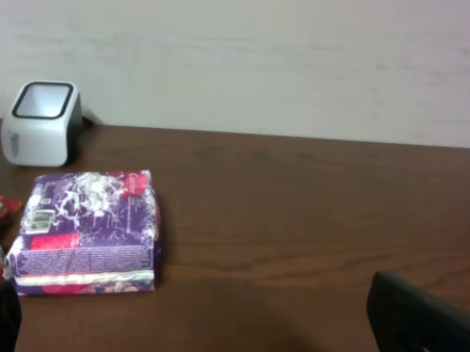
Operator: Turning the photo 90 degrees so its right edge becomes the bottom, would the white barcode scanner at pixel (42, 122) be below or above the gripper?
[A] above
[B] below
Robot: [A]
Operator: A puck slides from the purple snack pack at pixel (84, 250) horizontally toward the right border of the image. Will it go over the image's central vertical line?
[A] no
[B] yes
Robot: [B]
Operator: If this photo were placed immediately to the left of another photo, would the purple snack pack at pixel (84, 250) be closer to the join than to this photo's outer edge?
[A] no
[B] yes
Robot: [A]
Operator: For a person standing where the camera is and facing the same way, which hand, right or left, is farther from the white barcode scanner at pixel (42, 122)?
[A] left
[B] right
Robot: [B]
